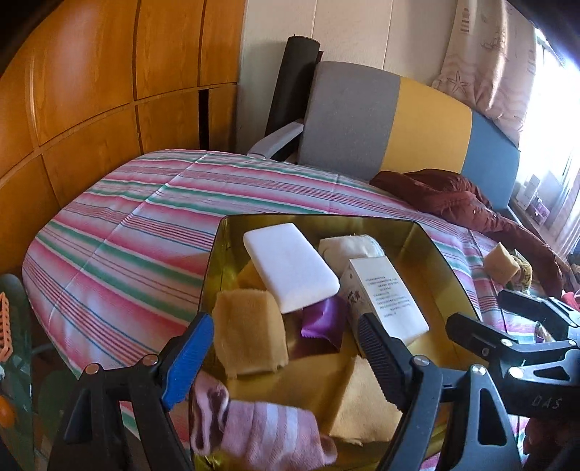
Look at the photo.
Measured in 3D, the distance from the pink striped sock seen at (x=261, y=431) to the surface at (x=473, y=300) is 354 mm.
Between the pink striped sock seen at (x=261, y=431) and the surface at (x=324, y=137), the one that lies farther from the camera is the surface at (x=324, y=137).
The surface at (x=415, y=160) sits 798 mm from the camera.
